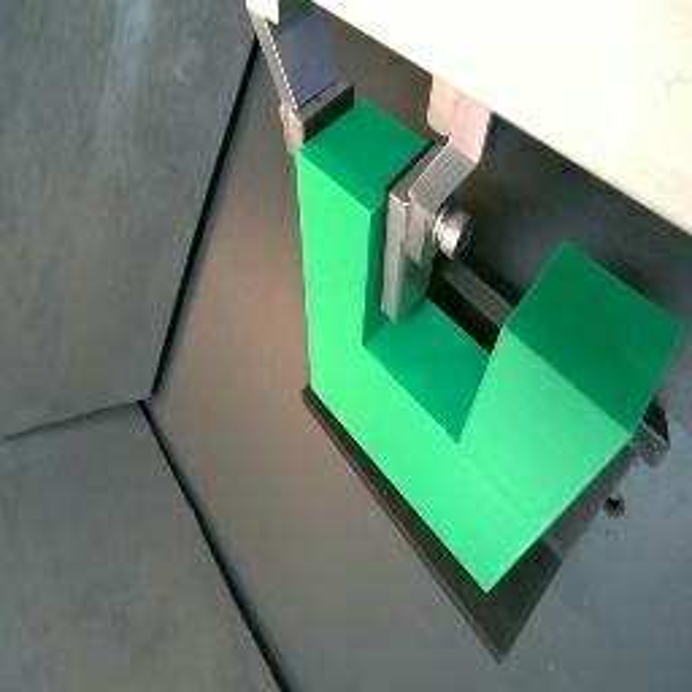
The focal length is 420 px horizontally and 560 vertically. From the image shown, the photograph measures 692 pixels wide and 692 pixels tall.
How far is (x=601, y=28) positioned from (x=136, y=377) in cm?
35.4

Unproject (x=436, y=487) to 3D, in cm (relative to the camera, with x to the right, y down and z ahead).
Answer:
(3.6, 3.9, 15.6)

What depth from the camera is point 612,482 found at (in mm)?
159

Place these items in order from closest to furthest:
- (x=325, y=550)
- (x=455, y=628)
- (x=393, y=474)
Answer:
(x=393, y=474) → (x=455, y=628) → (x=325, y=550)

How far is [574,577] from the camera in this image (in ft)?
0.57

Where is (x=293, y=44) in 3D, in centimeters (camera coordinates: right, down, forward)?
(-1.3, -6.5, 12.0)

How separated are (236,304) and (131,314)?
95mm

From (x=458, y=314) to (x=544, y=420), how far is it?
3.89 inches

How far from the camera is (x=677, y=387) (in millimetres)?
151

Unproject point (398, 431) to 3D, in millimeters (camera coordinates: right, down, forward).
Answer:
(23, 24, 158)

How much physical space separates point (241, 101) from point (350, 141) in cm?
18.9

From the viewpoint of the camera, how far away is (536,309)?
0.10 meters

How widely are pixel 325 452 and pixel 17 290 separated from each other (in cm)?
26.0

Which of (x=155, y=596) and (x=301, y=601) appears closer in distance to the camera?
(x=301, y=601)

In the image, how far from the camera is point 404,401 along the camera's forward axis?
0.15 metres

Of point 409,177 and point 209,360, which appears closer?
point 409,177

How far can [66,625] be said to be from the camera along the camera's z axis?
0.29 meters

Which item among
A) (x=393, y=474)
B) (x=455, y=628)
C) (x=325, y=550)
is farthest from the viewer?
(x=325, y=550)

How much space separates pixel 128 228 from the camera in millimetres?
304

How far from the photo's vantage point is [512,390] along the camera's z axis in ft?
0.34

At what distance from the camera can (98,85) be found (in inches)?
10.76

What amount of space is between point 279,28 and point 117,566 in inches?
12.10

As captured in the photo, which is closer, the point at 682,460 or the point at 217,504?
the point at 682,460
